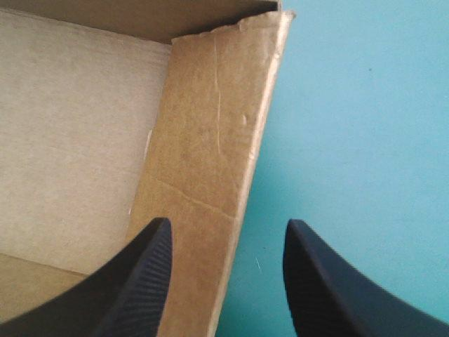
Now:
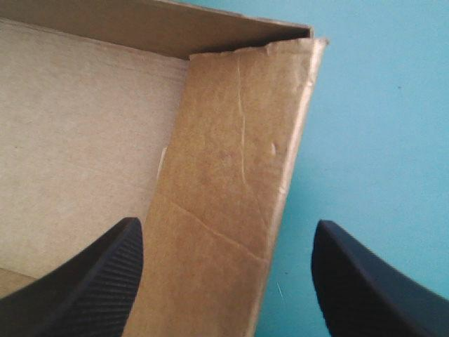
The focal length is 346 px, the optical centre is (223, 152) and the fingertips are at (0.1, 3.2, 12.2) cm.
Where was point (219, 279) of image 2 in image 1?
[198, 240]
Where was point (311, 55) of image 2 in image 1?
[278, 27]
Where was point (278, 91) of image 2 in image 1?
[249, 65]
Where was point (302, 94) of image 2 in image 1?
[270, 66]
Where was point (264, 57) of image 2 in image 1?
[237, 34]
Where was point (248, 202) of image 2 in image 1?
[222, 170]
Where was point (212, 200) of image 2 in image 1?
[192, 173]
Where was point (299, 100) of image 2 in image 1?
[267, 72]
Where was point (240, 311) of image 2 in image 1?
[215, 264]
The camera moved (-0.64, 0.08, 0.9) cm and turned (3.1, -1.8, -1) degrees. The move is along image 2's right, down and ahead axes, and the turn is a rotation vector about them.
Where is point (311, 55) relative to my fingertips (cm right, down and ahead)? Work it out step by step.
In image 1: (278, 27)
Lens distortion: small
Corrected for the turn = (278, 27) rotated by (-3.1, 1.8, 1) degrees = (290, 48)
Parallax in x = 290 - 311 = -21 px
Pixels from centre = 290 - 223 = 67 px
Depth = (focal length · move right - pixels from centre · move ahead) / parallax = (346 · (-0.64) - 67 · 0.9) / (-21) = (-221.44 - 60.3) / (-21) = -281.74 / (-21) = 13.4 cm
Right of the camera = (x - centre x) · depth / focal length = (311 - 223) · 13.4 / 346 = 3.4 cm
Down from the camera = (y - centre y) · depth / focal length = (55 - 152) · 13.4 / 346 = -3.8 cm
From the fingertips = (right, down, depth) - fingertips = (3.4, -3.8, 13.4) - (0.1, 3.2, 12.2) = (3.3, -7.0, 1.2) cm
Is that point where the fingertips would close? no
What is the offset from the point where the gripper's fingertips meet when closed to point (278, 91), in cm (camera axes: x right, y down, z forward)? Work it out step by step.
In image 1: (249, 65)
Lens distortion: small
Corrected for the turn = (249, 65) rotated by (-3.1, 1.8, 1) degrees = (261, 85)
Parallax in x = 261 - 278 = -17 px
Pixels from centre = 261 - 223 = 38 px
Depth = (focal length · move right - pixels from centre · move ahead) / parallax = (346 · (-0.64) - 38 · 0.9) / (-17) = (-221.44 - 34.2) / (-17) = -255.64 / (-17) = 15.0 cm
Right of the camera = (x - centre x) · depth / focal length = (278 - 223) · 15.0 / 346 = 2.4 cm
Down from the camera = (y - centre y) · depth / focal length = (91 - 152) · 15.0 / 346 = -2.6 cm
From the fingertips = (right, down, depth) - fingertips = (2.4, -2.6, 15.0) - (0.1, 3.2, 12.2) = (2.3, -5.8, 2.8) cm
Is that point where the fingertips would close? no
